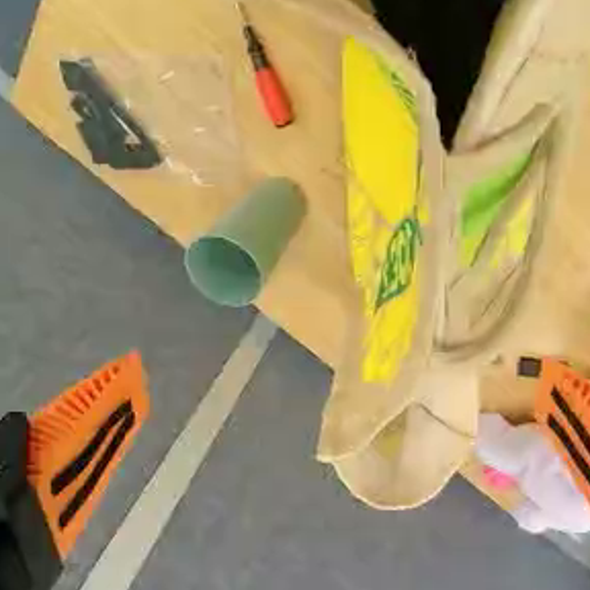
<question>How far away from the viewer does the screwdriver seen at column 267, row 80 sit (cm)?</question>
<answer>In camera coordinates, the screwdriver seen at column 267, row 80 has a depth of 54.9cm.</answer>
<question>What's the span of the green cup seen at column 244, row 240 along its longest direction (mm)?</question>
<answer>Along its longest axis, the green cup seen at column 244, row 240 measures 173mm.</answer>
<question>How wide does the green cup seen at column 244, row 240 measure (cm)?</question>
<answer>From the image, the width of the green cup seen at column 244, row 240 is estimated at 7.4cm.</answer>
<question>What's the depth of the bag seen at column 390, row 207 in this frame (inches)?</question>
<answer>In this image, the depth of the bag seen at column 390, row 207 is roughly 17.9in.</answer>
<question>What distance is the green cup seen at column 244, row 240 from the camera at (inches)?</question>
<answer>From where the picture was taken, the green cup seen at column 244, row 240 is about 19.6in away.</answer>
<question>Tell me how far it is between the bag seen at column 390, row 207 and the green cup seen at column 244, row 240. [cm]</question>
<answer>A straight line from the bag seen at column 390, row 207 to the green cup seen at column 244, row 240 would be 15.2cm long.</answer>
